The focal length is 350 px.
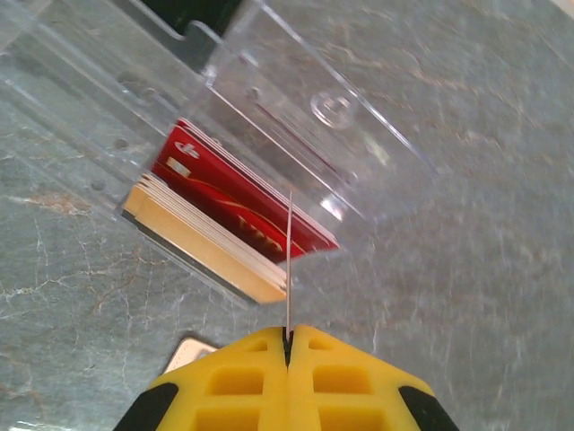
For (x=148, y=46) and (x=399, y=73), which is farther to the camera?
(x=399, y=73)

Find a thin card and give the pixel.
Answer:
(289, 260)

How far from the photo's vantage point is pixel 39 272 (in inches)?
7.46

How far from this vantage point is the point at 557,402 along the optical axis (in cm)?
32.0

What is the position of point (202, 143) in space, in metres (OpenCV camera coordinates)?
(-0.033, -0.030, 0.143)

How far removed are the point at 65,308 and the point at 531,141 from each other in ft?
1.234

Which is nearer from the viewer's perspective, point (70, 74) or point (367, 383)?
point (367, 383)

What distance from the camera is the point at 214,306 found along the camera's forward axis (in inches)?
8.66

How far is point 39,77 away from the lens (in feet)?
0.618

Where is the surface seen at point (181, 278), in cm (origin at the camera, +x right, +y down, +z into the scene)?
(-6.1, 3.8, 21.3)

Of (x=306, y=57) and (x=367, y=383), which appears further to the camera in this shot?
(x=306, y=57)

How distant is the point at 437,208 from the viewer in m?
0.275

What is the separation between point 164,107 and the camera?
20.9 cm

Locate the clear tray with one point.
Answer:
[296,108]

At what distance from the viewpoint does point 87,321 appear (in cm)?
19.7

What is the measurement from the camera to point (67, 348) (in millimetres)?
194

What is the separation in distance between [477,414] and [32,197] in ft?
1.176

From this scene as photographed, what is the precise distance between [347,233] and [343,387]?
0.182 metres

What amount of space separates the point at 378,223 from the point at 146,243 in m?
0.159
